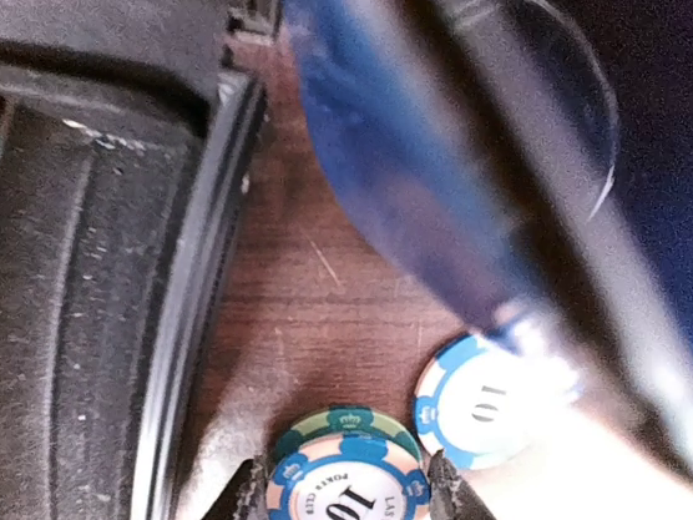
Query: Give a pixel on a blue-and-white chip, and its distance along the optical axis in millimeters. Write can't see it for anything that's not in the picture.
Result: <479, 412>, 100 millimetres
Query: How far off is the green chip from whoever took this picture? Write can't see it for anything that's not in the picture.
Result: 92 millimetres
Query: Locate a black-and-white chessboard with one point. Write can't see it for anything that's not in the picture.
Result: can't see it
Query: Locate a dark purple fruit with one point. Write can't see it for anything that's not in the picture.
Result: can't see it
